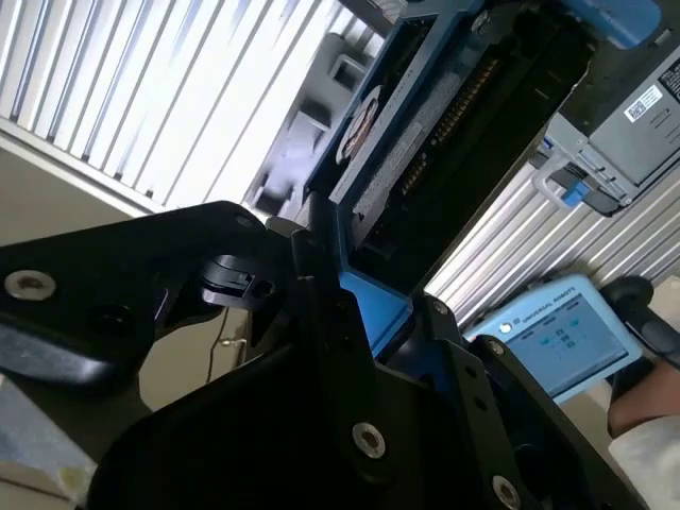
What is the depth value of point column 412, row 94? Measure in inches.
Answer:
5.4 inches.
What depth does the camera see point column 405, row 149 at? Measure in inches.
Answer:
The camera is 5.1 inches from point column 405, row 149.
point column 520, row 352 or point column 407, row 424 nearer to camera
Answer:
It's point column 407, row 424.
